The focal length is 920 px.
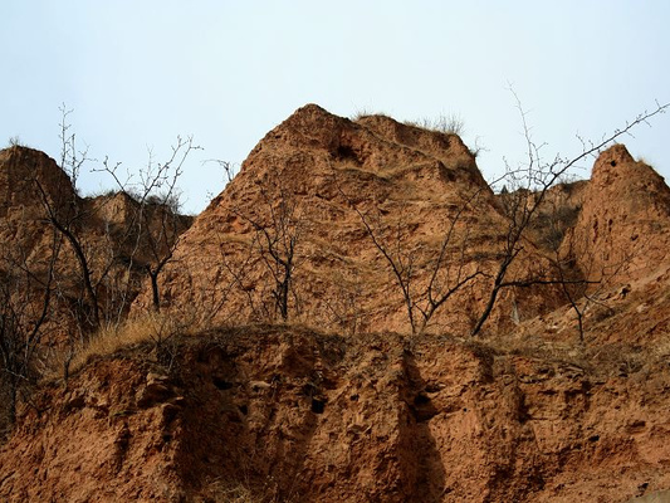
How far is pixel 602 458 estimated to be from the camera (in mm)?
10131

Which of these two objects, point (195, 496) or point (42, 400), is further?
point (42, 400)

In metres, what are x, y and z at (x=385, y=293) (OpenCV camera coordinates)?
(1.15, 0.96, 21.07)

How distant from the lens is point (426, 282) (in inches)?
838

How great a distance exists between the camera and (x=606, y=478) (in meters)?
9.88

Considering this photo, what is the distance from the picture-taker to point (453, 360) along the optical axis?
11472 millimetres

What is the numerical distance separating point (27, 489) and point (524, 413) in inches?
225

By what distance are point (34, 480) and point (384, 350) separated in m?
4.41

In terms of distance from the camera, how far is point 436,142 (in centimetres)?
2855

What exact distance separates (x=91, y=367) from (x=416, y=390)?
3.90 m

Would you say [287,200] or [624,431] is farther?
[287,200]

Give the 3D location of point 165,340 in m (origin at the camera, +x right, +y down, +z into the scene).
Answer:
(-2.02, 1.06, 11.03)

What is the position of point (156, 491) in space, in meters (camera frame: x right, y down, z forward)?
(-1.78, 2.39, 9.23)

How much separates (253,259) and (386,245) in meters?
3.28

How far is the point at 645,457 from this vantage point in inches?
391

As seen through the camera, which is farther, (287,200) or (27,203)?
(27,203)

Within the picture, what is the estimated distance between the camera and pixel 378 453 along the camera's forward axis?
33.7ft

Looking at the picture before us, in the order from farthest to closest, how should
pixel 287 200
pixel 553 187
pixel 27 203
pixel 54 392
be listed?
pixel 553 187 > pixel 27 203 > pixel 287 200 > pixel 54 392

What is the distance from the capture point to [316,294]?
21.1 metres

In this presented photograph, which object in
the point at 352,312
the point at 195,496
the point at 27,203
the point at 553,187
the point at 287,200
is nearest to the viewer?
the point at 195,496

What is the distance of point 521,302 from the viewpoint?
65.3ft

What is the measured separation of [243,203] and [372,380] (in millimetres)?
13990

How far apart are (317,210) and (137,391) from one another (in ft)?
46.5
